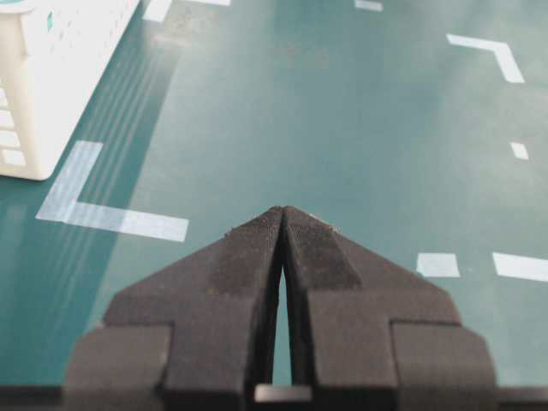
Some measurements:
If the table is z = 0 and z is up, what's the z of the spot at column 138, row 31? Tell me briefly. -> Its height is 0.0 cm.
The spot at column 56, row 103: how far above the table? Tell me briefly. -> It's 3.9 cm up.
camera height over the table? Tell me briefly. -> It's 25.4 cm up.
